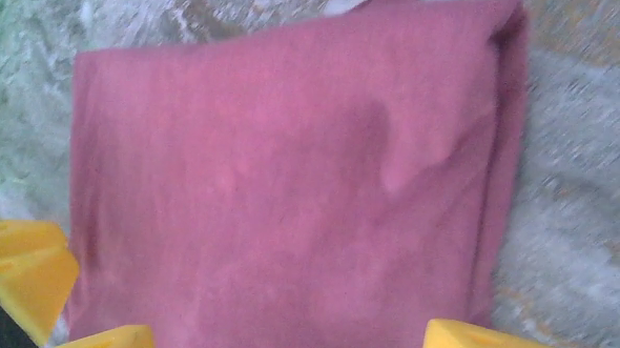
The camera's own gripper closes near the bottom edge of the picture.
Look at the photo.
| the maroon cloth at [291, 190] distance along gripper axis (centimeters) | 8.9 |
